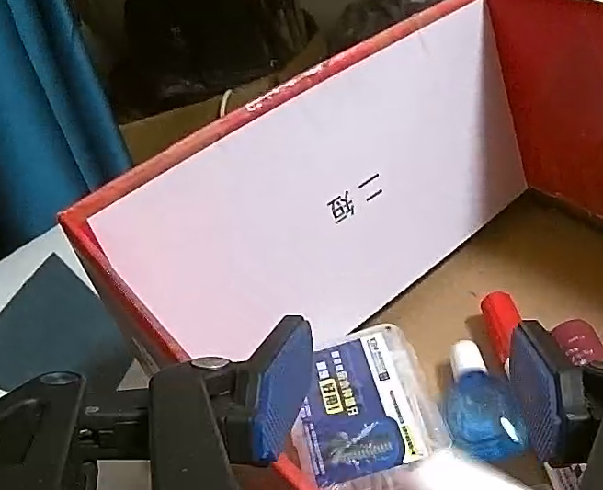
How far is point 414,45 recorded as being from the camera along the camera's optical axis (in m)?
0.295

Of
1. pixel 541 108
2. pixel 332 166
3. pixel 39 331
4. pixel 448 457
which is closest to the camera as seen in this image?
pixel 448 457

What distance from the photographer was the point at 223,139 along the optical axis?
255mm

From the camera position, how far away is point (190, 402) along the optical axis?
0.093 m

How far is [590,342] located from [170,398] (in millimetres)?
213

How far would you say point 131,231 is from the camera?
246mm

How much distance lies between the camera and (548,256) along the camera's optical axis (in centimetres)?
33.0

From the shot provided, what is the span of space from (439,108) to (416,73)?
0.87 inches

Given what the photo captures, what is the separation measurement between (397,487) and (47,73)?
537 millimetres

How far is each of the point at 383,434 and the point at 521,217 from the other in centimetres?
16.4

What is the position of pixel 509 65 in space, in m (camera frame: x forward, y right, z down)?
(0.324, 0.103, -0.089)

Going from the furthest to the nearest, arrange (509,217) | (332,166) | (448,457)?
(509,217), (332,166), (448,457)

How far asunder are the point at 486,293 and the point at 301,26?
818mm

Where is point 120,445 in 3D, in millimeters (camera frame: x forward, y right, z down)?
(95, -27, 29)

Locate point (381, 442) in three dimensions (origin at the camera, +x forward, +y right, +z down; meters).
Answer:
(0.243, 0.027, 0.072)

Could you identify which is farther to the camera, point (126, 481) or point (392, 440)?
point (126, 481)

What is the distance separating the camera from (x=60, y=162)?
541mm

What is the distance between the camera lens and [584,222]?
0.340 m

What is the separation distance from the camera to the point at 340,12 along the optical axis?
120.2 centimetres

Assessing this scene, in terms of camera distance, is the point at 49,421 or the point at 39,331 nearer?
the point at 49,421

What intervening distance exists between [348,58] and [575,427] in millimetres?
211

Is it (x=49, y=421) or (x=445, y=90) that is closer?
(x=49, y=421)

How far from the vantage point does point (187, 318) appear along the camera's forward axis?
26.9cm
